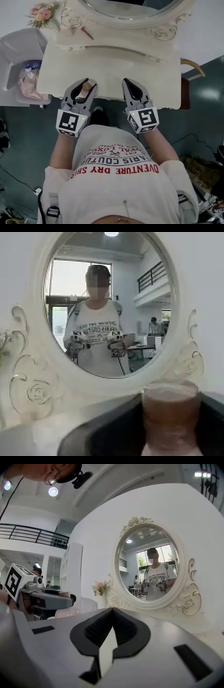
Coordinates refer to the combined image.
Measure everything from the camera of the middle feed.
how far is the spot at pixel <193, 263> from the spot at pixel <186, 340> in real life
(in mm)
~384mm
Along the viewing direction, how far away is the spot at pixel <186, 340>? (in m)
~0.582m
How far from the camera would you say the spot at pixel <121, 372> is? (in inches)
~21.4in
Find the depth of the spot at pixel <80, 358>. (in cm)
~51.3cm
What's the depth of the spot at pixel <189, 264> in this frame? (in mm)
~588mm
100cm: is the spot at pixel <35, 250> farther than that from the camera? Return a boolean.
False
